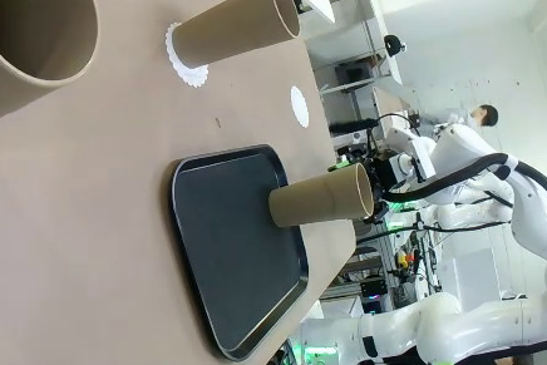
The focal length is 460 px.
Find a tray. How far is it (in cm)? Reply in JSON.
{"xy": [235, 250], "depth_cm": 62.1}
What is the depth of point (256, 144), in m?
0.749
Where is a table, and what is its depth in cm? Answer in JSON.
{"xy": [58, 281], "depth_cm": 33.9}
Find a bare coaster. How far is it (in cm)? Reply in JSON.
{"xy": [300, 107], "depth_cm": 100.0}
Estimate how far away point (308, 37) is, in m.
3.949
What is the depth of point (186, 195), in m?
0.535
